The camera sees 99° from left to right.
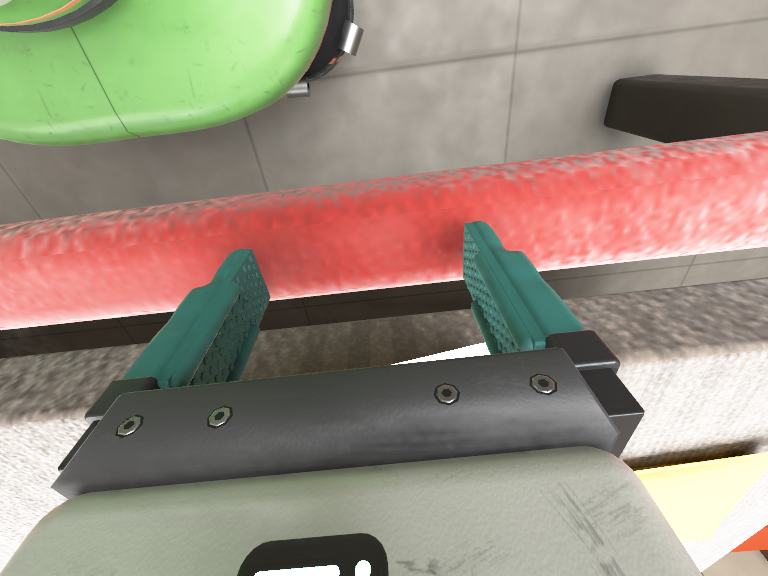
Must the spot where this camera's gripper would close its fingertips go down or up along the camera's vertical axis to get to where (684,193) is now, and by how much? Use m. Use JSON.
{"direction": "up", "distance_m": 0.033}

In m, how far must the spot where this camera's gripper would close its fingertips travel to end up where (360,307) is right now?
0.73

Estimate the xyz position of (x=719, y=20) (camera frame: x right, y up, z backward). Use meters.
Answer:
(0.567, 0.452, -0.550)

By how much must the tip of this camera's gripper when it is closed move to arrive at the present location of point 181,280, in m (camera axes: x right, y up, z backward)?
(-0.096, -0.008, -0.018)

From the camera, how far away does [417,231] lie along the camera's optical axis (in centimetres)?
16.0

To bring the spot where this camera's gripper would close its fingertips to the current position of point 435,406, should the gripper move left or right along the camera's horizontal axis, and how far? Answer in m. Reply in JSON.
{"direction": "right", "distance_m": 0.020}

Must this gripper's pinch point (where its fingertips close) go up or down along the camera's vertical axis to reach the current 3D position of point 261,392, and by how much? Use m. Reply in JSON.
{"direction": "down", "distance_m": 0.033}

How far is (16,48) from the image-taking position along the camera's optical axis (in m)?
0.34

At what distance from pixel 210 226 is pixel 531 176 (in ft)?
0.52

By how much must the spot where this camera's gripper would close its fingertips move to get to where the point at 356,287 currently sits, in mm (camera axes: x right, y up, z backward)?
(-5, -12, -28)

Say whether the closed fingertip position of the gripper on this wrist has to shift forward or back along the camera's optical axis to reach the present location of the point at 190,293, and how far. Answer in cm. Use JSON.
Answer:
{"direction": "back", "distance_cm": 3.4}

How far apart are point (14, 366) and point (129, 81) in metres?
0.35

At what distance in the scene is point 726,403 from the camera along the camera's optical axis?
0.33 m

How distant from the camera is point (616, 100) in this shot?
0.59 meters

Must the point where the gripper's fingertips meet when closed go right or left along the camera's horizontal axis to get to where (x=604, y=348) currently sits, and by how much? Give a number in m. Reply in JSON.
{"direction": "right", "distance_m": 0.062}

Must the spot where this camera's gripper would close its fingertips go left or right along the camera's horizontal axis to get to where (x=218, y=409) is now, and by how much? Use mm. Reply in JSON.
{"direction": "left", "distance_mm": 22}

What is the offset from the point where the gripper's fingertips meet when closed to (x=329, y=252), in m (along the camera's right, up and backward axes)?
(-0.017, 0.006, -0.012)

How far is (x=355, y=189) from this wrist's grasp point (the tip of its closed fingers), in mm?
40

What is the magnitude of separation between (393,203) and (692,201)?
0.467 ft

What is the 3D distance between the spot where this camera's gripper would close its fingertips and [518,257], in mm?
69
